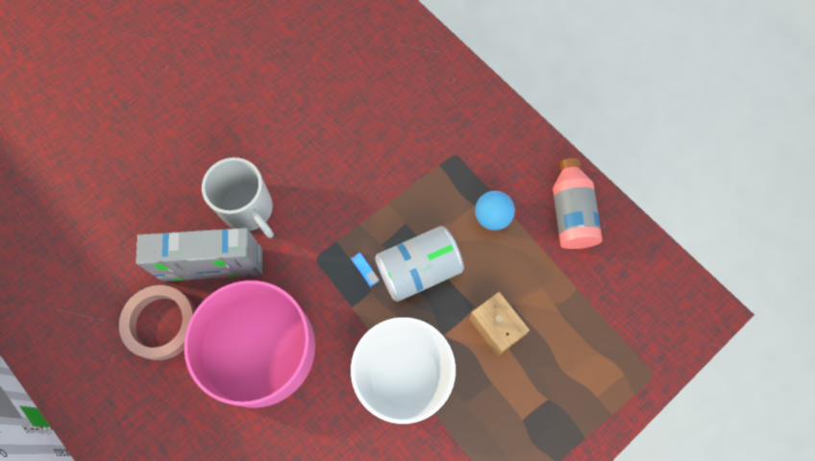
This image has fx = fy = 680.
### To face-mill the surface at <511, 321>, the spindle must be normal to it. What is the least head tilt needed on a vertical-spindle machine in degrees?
~0°

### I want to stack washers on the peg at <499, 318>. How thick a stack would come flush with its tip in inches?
~1.5 inches

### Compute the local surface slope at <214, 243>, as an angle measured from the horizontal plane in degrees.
~0°

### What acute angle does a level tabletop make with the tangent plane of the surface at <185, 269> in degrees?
~90°

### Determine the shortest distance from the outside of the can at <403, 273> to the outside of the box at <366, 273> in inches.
~0.2 inches

